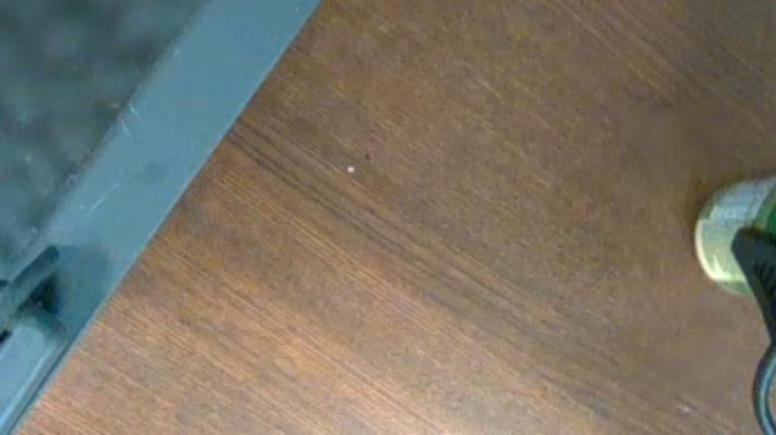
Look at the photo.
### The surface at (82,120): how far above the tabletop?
3.1 centimetres

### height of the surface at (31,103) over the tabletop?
3.1 centimetres

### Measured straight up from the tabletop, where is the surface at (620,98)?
0.0 centimetres

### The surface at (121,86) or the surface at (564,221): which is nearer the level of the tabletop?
The surface at (564,221)

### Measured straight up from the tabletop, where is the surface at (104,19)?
3.2 centimetres

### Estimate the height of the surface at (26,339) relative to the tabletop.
18.8 centimetres

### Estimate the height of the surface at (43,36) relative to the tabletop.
3.1 centimetres

